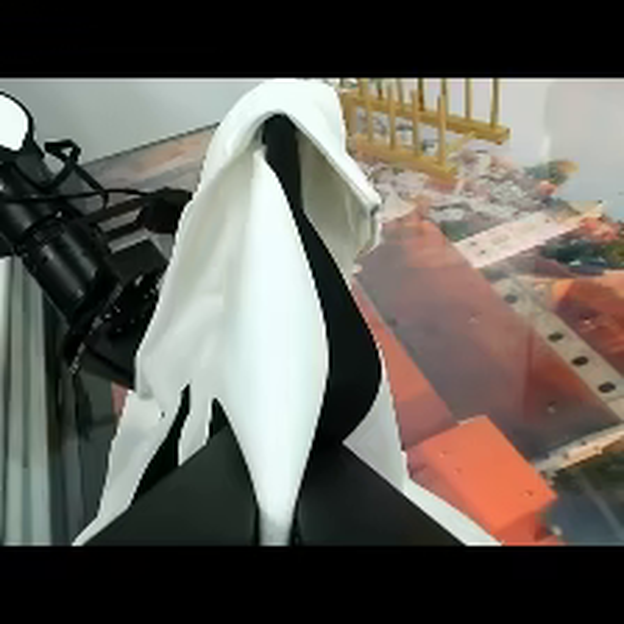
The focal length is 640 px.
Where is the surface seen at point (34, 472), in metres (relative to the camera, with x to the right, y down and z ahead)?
(-0.209, 0.111, 0.566)

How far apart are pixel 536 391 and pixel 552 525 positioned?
127 mm

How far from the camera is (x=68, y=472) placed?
559 millimetres

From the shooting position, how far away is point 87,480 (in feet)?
1.796

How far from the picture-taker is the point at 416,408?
1.726 feet

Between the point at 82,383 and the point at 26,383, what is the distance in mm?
66

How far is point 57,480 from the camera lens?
55.3 cm

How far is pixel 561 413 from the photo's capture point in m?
0.498

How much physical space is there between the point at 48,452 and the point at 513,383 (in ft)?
1.354

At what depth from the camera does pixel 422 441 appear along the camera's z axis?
498 mm

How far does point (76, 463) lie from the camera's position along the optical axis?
0.565 m

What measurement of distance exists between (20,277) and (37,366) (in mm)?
204

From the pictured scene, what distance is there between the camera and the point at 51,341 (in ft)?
2.346

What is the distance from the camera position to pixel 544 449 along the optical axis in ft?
1.561

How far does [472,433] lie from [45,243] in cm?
36.8

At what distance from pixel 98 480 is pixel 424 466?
272mm

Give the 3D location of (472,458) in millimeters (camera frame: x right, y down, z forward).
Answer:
(151, 84, 479)

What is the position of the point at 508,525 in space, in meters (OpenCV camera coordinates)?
(0.160, 0.121, 0.432)
